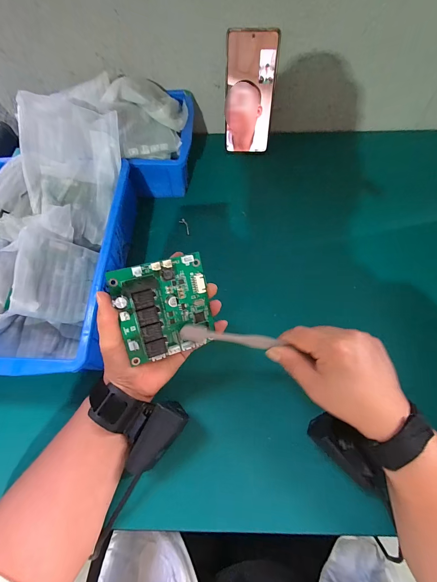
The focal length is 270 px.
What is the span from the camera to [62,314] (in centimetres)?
30.5

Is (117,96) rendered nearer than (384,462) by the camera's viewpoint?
No

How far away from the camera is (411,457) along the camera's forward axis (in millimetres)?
217

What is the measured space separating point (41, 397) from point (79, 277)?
15.5 centimetres

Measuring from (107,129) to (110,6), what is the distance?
0.179 metres

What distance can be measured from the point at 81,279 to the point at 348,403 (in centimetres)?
30.3

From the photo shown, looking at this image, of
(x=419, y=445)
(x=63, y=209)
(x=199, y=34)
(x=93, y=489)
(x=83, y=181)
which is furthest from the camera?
(x=199, y=34)

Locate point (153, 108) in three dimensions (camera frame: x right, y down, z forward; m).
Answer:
(-0.093, -0.262, 0.391)

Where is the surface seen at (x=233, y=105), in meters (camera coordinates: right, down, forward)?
(0.024, -0.300, 0.441)

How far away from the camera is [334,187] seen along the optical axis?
0.471 m

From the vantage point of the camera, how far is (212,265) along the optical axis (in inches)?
15.72

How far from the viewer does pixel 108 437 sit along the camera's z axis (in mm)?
260

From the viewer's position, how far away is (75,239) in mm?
342

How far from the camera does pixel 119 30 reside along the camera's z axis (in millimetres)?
401

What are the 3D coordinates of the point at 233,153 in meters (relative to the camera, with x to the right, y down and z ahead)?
(0.027, -0.251, 0.498)

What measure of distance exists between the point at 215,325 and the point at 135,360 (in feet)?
0.283

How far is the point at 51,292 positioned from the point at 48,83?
0.388 metres

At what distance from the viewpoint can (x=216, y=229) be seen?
42.7 centimetres

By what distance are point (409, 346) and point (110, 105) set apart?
1.743ft

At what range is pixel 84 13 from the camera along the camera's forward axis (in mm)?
383

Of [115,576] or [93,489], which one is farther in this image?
[115,576]

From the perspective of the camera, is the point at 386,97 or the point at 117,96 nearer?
the point at 117,96

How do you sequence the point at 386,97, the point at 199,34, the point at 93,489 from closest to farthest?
1. the point at 93,489
2. the point at 199,34
3. the point at 386,97
